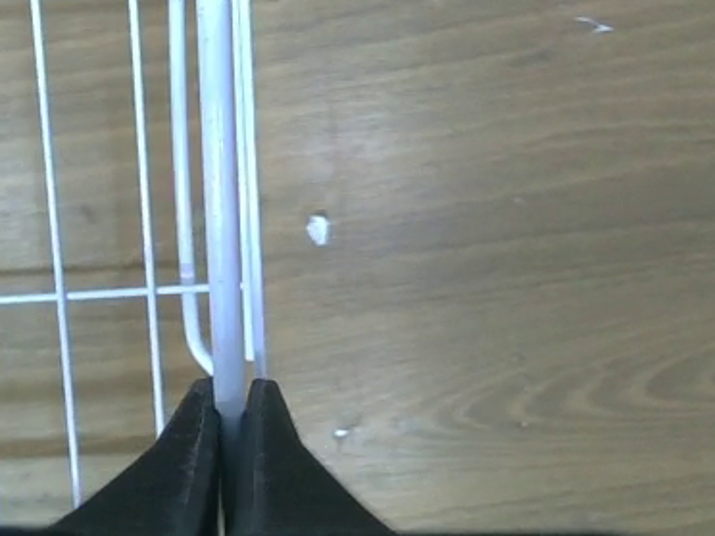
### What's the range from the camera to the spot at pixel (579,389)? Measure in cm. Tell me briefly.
It's about 28.8 centimetres away.

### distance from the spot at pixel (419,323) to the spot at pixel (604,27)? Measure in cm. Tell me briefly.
About 11.9 centimetres.

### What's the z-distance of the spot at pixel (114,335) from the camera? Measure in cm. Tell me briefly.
Somewhere near 25.6 centimetres.

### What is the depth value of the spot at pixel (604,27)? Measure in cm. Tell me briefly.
That's 27.0 centimetres.

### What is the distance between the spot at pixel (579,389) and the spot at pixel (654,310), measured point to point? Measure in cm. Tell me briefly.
Straight line: 3.9 centimetres.

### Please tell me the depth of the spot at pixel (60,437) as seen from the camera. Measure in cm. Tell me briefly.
Estimated at 25.8 centimetres.

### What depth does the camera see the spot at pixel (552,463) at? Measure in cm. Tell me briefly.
It's roughly 29.1 centimetres from the lens.

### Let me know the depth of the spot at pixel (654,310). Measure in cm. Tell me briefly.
That's 28.8 centimetres.

